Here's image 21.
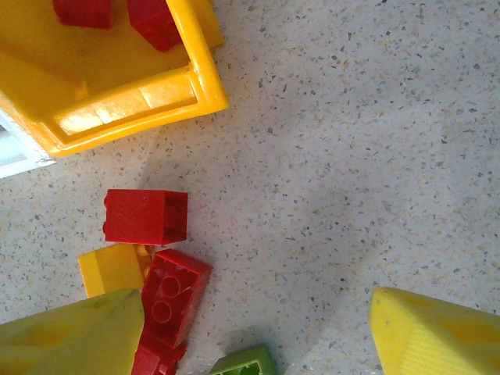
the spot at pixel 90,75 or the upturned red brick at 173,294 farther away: the spot at pixel 90,75
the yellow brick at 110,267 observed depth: 7.2 in
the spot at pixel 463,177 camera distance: 6.5 in
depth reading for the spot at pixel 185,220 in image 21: 7.9 in
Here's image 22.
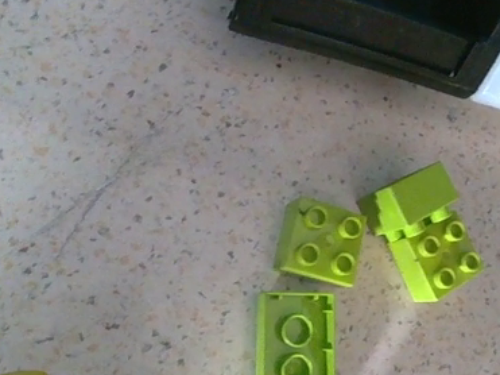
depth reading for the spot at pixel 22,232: 8.2 in
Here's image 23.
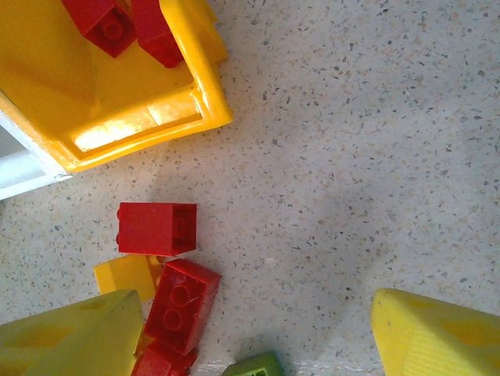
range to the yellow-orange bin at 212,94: 6.4 in
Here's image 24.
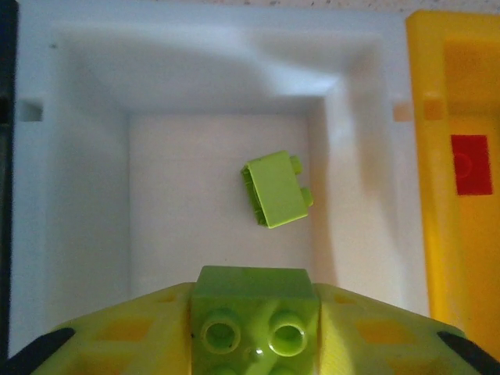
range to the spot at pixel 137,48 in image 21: 8.5 in
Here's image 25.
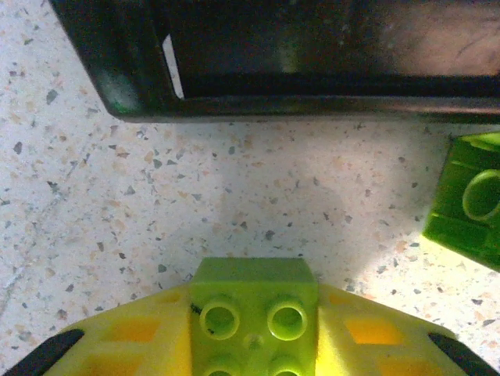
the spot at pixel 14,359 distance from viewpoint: 3.8 in
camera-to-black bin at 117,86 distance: 2.1 in
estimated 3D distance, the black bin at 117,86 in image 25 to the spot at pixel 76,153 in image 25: 1.9 in
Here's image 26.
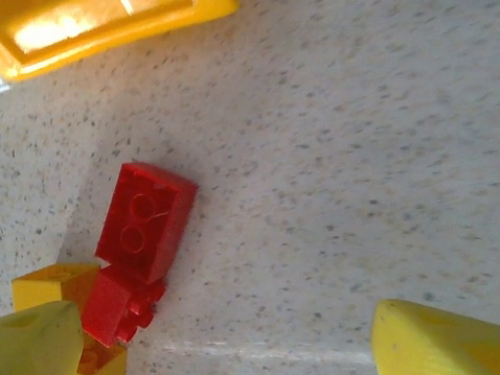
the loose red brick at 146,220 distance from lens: 7.2 in
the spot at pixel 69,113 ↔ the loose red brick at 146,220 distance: 3.3 in
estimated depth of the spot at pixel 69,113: 8.5 in
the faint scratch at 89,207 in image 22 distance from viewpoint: 8.5 in
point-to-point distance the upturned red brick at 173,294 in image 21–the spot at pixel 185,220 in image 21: 1.9 in
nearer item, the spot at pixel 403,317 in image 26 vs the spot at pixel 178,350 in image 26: the spot at pixel 403,317 in image 26
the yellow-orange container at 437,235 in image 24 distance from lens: 3.7 in
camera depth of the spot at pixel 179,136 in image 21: 8.2 in
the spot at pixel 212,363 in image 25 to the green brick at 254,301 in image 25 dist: 0.8 in
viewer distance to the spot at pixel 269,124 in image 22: 9.6 in
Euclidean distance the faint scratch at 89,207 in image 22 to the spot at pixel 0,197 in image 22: 1.3 in
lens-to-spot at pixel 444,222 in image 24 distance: 3.7 in
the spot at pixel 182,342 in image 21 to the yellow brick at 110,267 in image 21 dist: 2.6 in
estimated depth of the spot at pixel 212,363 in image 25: 3.0 in
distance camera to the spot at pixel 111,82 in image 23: 9.1 in
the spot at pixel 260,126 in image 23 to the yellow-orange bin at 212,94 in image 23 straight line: 1.9 in
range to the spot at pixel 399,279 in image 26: 7.0 in
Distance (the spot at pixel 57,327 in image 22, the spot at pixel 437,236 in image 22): 6.4 in
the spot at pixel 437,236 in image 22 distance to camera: 9.1 in
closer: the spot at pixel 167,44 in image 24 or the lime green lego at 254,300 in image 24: the lime green lego at 254,300 in image 24
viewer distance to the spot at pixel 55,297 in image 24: 3.3 in
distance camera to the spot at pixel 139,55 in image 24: 4.2 in
